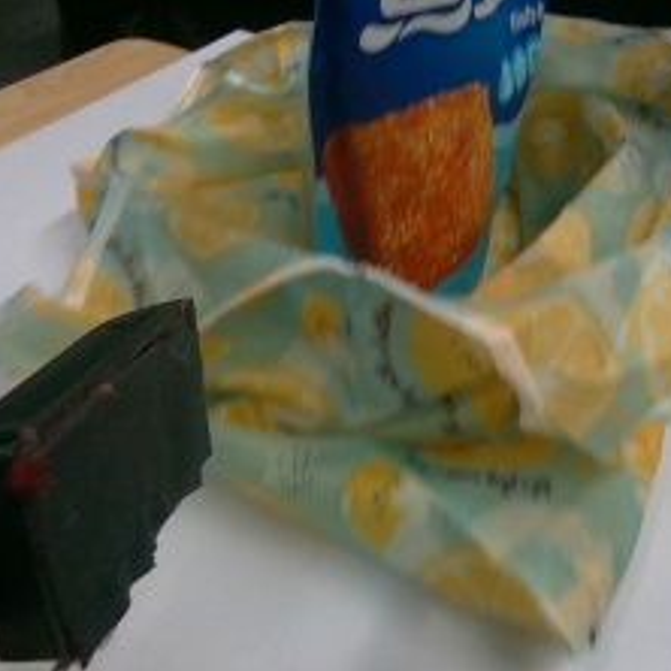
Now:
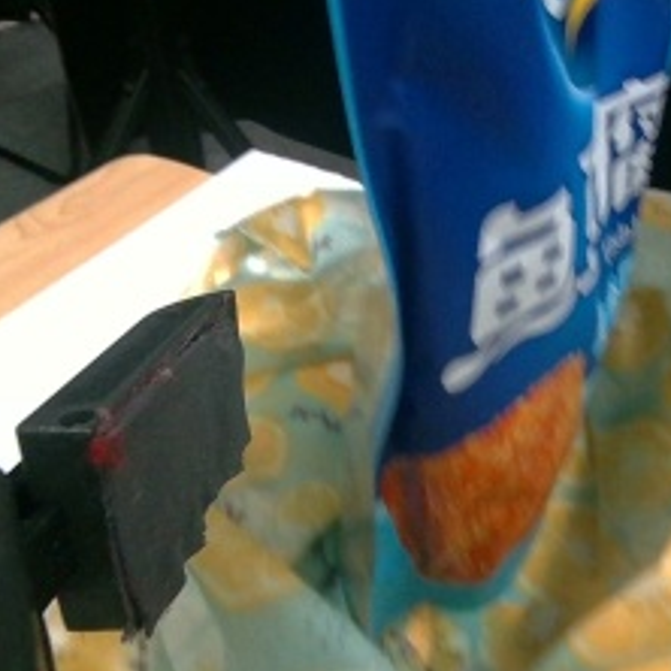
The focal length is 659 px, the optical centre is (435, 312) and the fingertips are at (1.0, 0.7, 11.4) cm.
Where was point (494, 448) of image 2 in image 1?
[412, 143]
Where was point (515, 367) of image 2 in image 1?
[422, 58]
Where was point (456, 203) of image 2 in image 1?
out of view
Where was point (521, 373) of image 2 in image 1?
[430, 68]
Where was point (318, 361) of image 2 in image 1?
[290, 166]
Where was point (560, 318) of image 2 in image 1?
[458, 26]
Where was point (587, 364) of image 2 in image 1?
[493, 105]
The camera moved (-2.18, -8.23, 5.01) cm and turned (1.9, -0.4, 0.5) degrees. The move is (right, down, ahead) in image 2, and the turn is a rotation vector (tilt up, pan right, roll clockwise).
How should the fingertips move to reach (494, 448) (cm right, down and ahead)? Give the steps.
Same point in image 1: (412, 143)
Lens distortion: small
With the camera's turn undone = (412, 143) rotated by (-1.9, 0.4, -0.5) degrees = (415, 166)
Shift in y = 166 - 448 = -282 px
Pixels from centre = 166 - 312 = -146 px
Depth = (focal length * move down - pixels from centre * move ahead) / shift = (659 * (-8.23) - (-146) * 5.01) / (-282) = (-5423.57 - (-731.46)) / (-282) = -4692.11 / (-282) = 16.6 cm
Right of the camera = (x - centre x) * depth / focal length = (494 - 435) * 16.6 / 659 = 1.5 cm
Down from the camera = (y - centre y) * depth / focal length = (448 - 312) * 16.6 / 659 = 3.4 cm
From the fingertips = (right, down, depth) - fingertips = (1.5, 3.4, 16.6) - (1.0, 0.7, 11.4) = (0.5, 2.7, 5.2) cm
Is that point where the fingertips would close? no
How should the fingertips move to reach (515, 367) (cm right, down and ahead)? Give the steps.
Same point in image 1: (422, 58)
Lens distortion: small
With the camera's turn undone = (422, 58) rotated by (-1.9, 0.4, -0.5) degrees = (425, 83)
Shift in y = 83 - 367 = -284 px
Pixels from centre = 83 - 312 = -229 px
Depth = (focal length * move down - pixels from centre * move ahead) / shift = (659 * (-8.23) - (-229) * 5.01) / (-284) = (-5423.57 - (-1147.29)) / (-284) = -4276.28 / (-284) = 15.1 cm
Right of the camera = (x - centre x) * depth / focal length = (515 - 435) * 15.1 / 659 = 1.8 cm
Down from the camera = (y - centre y) * depth / focal length = (367 - 312) * 15.1 / 659 = 1.3 cm
From the fingertips = (right, down, depth) - fingertips = (1.8, 1.3, 15.1) - (1.0, 0.7, 11.4) = (0.8, 0.6, 3.7) cm
Is that point where the fingertips would close? no
